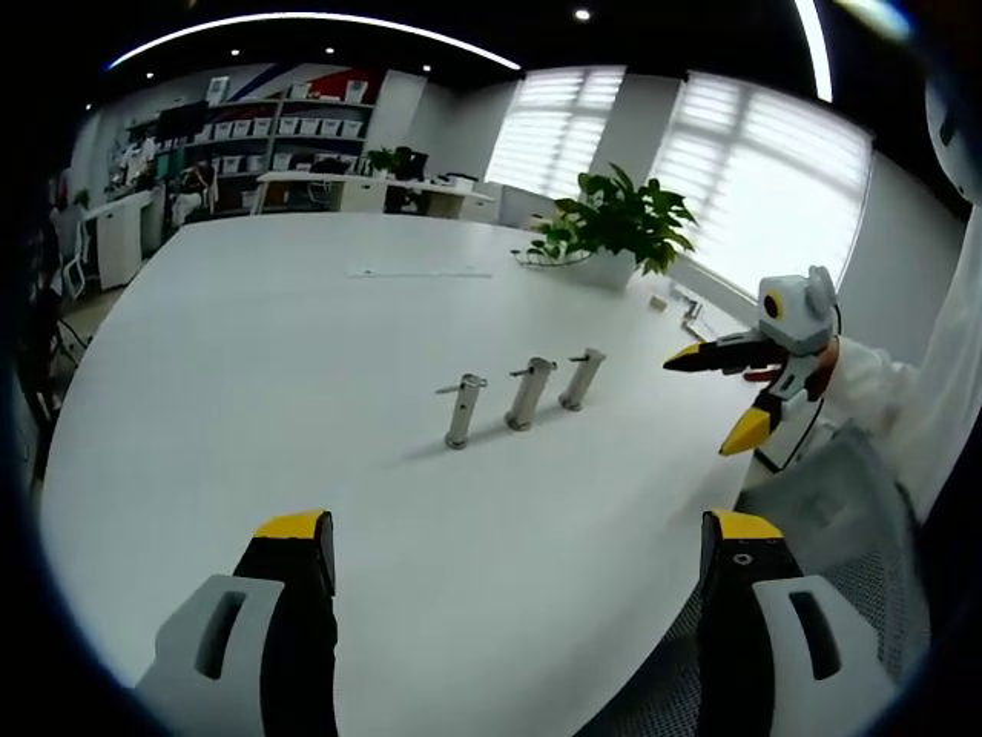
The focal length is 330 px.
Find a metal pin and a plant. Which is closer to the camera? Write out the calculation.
Metal pin: pixel (571, 399), depth ≈ 33.3 cm
Plant: pixel (622, 215), depth ≈ 74.9 cm
Depths: 33.3 < 74.9
Closer: metal pin
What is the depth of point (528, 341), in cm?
44.0
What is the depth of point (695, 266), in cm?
206.0
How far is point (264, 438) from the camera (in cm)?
18.8
